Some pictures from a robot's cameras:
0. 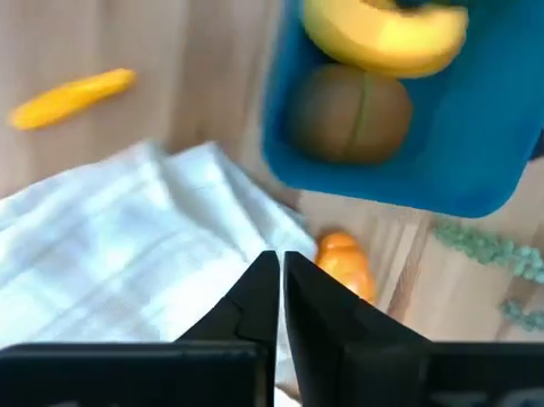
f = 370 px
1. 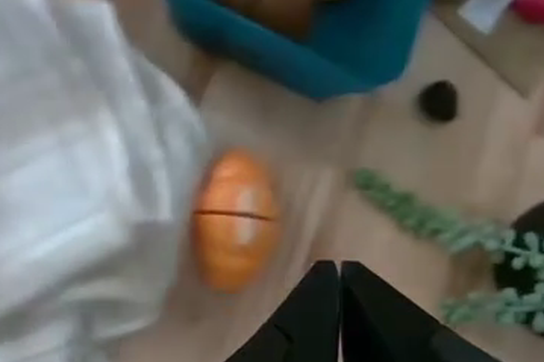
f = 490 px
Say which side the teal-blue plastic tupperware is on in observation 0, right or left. right
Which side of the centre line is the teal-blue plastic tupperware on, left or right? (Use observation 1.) right
